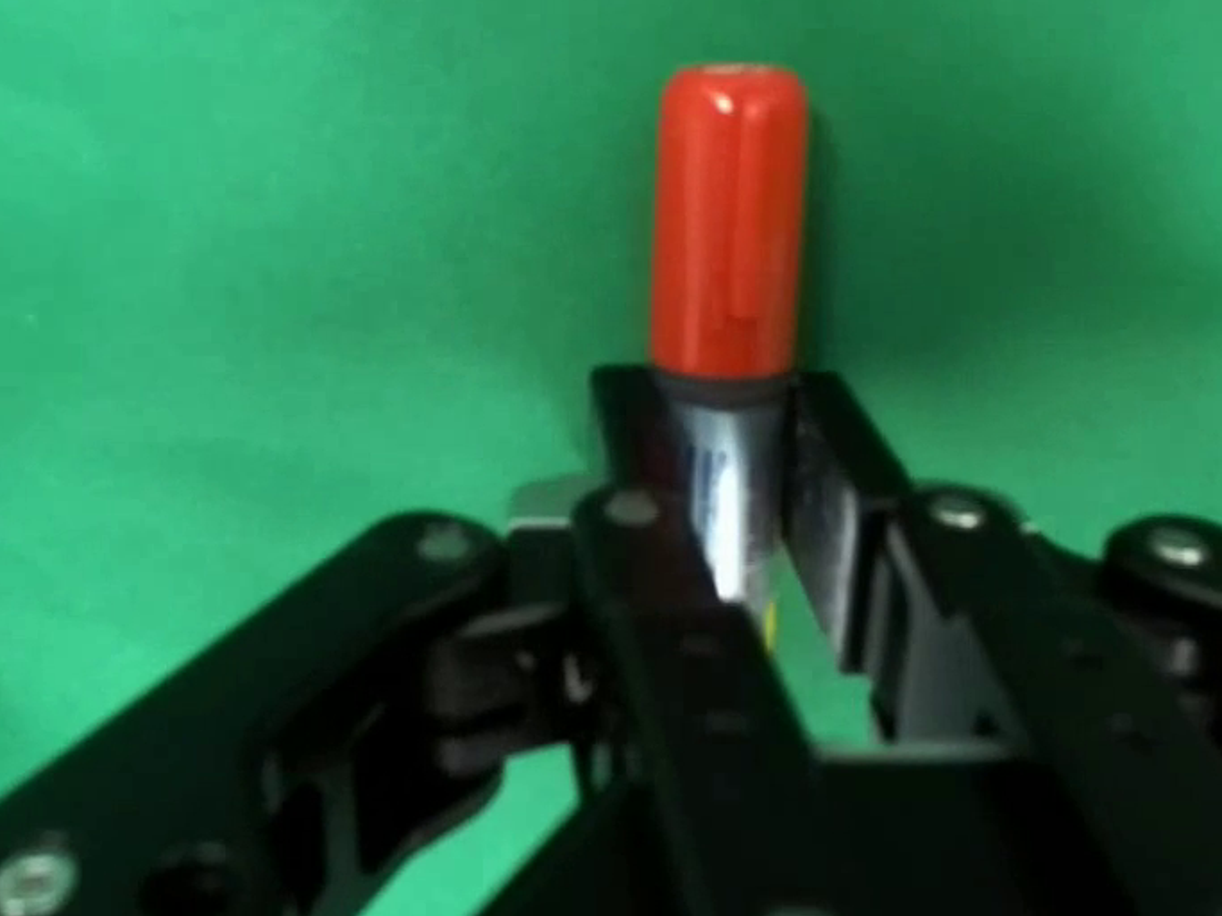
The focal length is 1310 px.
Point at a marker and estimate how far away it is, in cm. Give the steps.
Pixel: (734, 110)
Opposite edges: (650, 346), (791, 354)
Size in the image = √((791 − 650)² + (354 − 346)²) = 141 px
True size ≈ 1.7 cm
Distance = focal length × true size ÷ size in the image = 1310 × 1.7 ÷ 141 = 15.8 cm
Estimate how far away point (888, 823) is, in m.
0.089
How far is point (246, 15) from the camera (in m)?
0.169
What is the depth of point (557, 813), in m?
0.197
